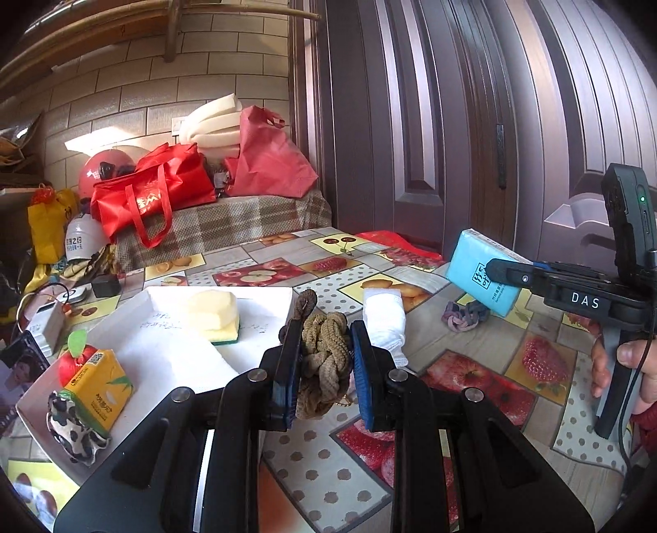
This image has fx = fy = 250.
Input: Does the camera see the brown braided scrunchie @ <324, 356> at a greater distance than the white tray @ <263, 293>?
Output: No
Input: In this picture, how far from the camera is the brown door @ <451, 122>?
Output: 59.1 centimeters
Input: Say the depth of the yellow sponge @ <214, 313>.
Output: 25.1 centimeters
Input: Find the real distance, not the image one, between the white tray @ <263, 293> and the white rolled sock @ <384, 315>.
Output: 16.2 centimeters
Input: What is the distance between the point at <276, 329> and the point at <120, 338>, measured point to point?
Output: 23.1 centimeters
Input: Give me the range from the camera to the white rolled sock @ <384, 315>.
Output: 25.5 centimeters
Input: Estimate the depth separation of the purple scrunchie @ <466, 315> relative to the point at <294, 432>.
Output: 9.8 centimeters
